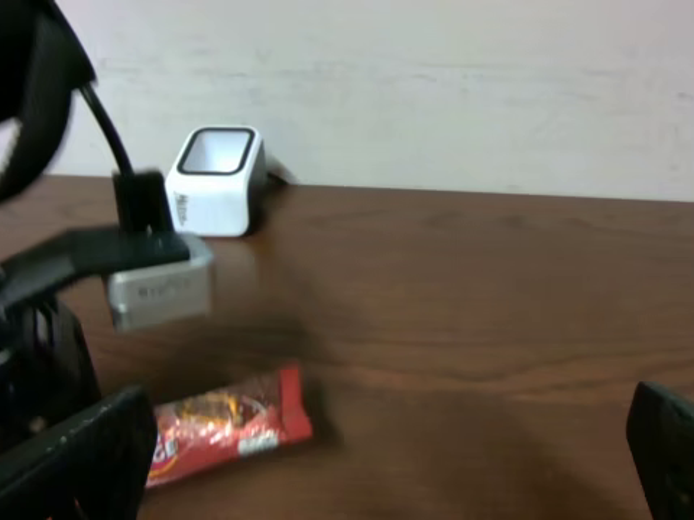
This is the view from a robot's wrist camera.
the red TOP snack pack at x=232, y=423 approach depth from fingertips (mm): 125
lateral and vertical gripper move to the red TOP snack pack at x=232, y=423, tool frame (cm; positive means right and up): [-8.5, -11.9]
